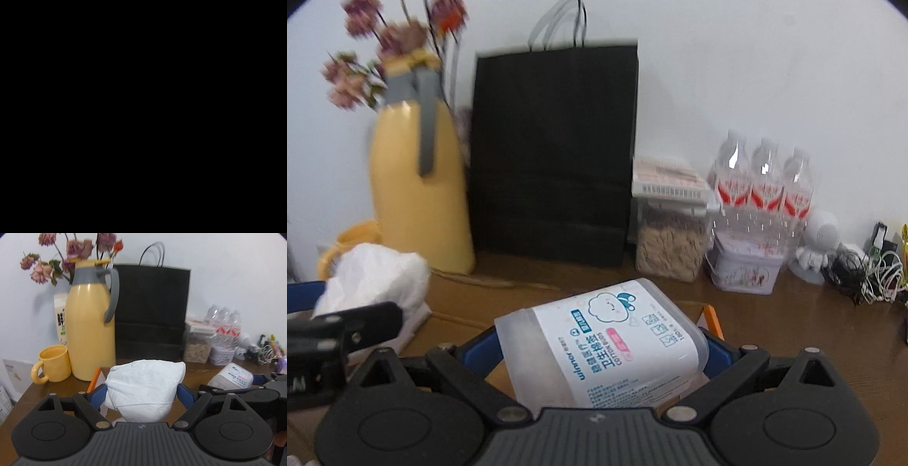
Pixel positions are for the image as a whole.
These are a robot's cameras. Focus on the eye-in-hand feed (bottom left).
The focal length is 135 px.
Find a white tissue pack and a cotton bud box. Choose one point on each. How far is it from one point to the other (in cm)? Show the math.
White tissue pack: at (145, 388), depth ≈ 13.2 cm
Cotton bud box: at (233, 374), depth ≈ 17.6 cm
Difference across the image ≈ 14.2 cm
Depth difference = 17.6 − 13.2 = 4.4 cm
Distance = √(difference across the image² + depth difference²) = √(14.2² + 4.4²) = 14.9 cm
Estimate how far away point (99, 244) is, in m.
0.261
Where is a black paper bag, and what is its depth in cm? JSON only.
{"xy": [152, 313], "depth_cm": 42.6}
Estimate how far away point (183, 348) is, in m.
0.480
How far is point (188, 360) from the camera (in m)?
0.480
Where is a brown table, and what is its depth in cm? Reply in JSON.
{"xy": [44, 390], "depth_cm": 28.1}
